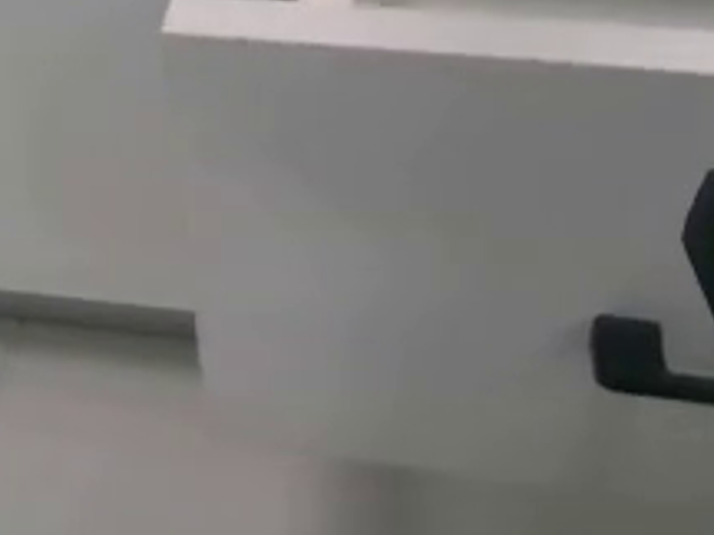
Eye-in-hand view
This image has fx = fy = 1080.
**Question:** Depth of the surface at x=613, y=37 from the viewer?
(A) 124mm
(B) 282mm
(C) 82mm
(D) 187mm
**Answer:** B

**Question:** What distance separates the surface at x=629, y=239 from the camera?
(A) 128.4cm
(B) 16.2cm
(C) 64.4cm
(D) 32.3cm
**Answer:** D

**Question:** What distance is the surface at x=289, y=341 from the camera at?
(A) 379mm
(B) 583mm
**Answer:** A

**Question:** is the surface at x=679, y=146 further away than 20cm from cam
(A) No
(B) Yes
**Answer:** B

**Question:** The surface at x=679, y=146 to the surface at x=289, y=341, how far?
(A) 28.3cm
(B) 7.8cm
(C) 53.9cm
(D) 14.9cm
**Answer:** D

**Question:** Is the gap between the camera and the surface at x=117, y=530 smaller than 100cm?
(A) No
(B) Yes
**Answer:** B

